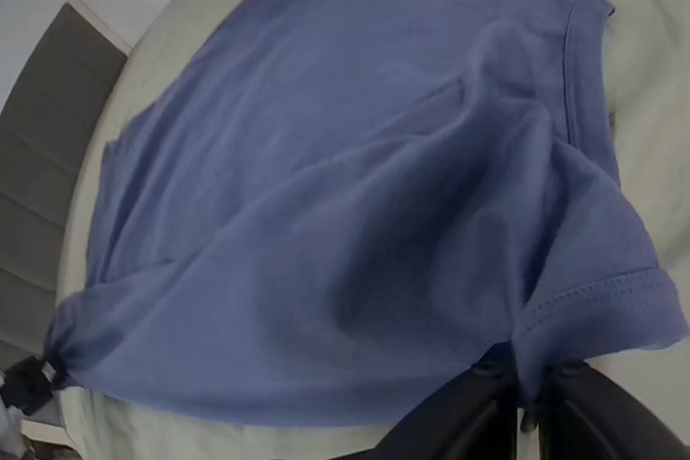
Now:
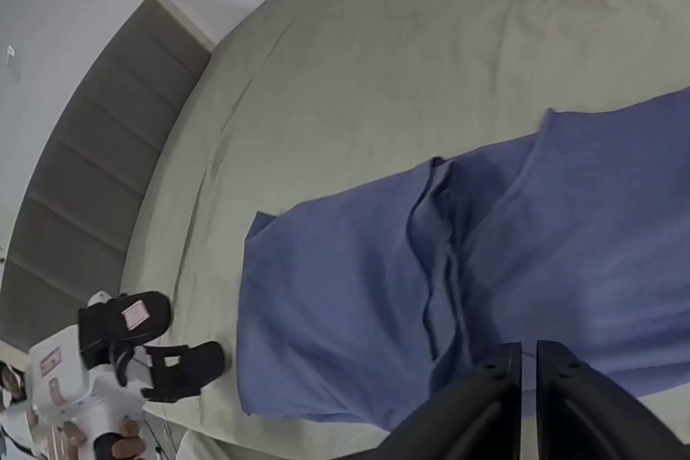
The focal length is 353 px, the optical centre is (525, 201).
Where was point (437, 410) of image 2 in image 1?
on the gripper
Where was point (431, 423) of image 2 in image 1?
on the gripper
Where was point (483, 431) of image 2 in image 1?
on the gripper
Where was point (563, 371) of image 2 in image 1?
on the gripper
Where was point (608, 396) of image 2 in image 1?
on the gripper
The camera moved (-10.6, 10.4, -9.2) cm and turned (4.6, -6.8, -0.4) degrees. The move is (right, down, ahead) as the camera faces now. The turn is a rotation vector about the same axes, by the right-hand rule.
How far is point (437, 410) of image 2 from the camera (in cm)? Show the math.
Match in image 1: it moves with the camera, so can't triangulate
Depth ≈ 7.0 cm
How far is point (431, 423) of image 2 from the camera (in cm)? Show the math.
Match in image 1: it moves with the camera, so can't triangulate
Depth ≈ 6.5 cm
